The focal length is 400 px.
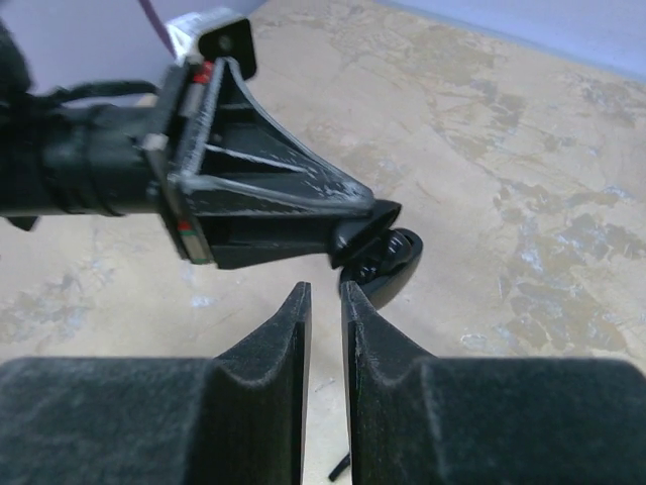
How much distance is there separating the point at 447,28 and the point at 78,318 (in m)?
0.544

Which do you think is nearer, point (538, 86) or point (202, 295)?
point (202, 295)

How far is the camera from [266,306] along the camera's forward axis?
357 millimetres

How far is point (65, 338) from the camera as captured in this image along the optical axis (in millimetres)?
383

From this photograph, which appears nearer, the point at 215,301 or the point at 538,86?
the point at 215,301

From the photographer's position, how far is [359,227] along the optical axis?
17.6cm

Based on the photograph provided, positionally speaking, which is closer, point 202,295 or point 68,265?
point 202,295

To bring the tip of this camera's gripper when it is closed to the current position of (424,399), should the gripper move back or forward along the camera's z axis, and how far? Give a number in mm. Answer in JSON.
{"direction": "back", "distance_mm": 111}

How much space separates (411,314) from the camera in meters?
0.327

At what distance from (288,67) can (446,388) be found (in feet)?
1.830

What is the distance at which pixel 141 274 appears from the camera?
1.321 ft

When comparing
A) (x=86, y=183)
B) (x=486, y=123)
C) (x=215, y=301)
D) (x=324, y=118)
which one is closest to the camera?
(x=86, y=183)

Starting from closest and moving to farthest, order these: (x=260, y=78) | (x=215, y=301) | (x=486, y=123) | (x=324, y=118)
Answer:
(x=215, y=301)
(x=486, y=123)
(x=324, y=118)
(x=260, y=78)

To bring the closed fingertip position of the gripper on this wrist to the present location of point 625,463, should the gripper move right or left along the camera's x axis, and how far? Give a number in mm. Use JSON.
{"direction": "right", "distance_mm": 24}

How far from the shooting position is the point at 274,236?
19.0 cm

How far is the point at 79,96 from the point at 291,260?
219 millimetres

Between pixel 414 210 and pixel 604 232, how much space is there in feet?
0.522

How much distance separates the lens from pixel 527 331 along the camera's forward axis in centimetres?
30.3

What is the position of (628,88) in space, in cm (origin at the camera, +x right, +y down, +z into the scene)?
(30.4, -16.2, 39.8)

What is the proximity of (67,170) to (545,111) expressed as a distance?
423 millimetres

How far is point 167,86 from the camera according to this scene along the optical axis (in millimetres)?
193

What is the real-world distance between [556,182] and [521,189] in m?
0.032

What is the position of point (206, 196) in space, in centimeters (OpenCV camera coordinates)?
(-5.1, -2.1, 16.5)

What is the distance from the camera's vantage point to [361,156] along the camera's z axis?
42.3cm

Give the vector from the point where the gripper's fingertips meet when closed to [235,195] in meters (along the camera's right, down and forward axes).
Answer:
(-0.038, -0.038, 0.017)

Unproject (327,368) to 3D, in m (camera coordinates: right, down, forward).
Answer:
(-0.002, 0.097, 0.319)

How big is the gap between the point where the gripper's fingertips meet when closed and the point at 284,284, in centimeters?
22.0
